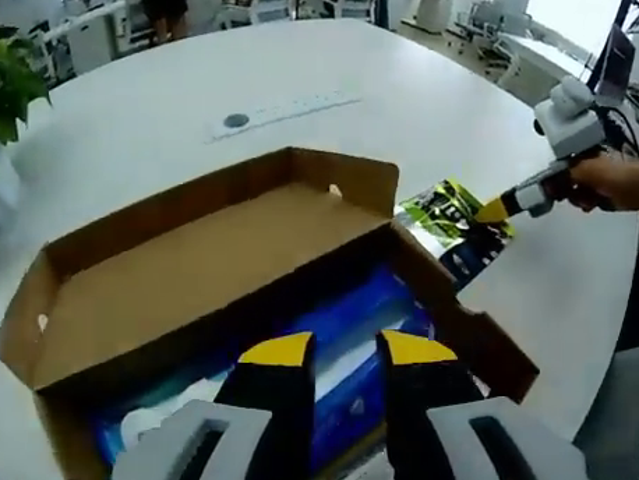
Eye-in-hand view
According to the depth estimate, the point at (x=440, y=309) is 7.5 in from the camera.
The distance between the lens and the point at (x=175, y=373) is 6.8 in.
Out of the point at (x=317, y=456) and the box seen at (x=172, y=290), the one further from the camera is the box seen at (x=172, y=290).
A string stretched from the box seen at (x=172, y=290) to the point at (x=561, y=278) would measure 16.1 in.
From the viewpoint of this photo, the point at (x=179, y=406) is 6.4 in away.
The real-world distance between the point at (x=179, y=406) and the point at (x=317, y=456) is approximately 3.8 in.
